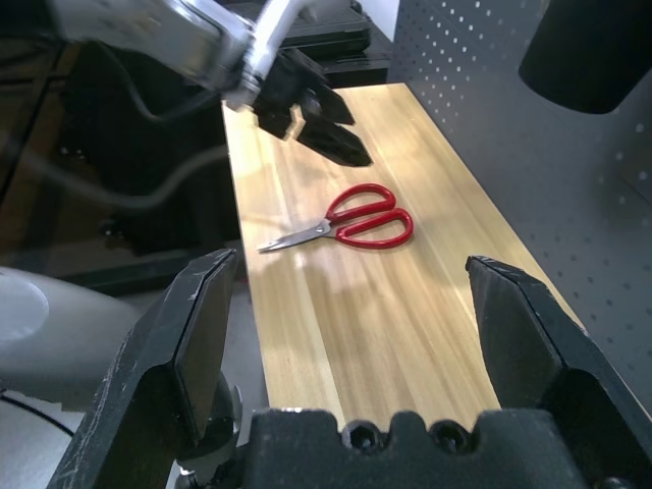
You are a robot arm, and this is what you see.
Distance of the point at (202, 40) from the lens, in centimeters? approximately 28.6cm
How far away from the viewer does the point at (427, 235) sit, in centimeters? approximately 42.8cm
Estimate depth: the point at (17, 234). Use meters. approximately 1.142m
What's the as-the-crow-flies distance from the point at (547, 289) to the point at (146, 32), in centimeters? approximately 29.2cm
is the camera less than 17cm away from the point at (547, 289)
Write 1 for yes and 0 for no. 1
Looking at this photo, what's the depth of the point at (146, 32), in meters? approximately 0.272m
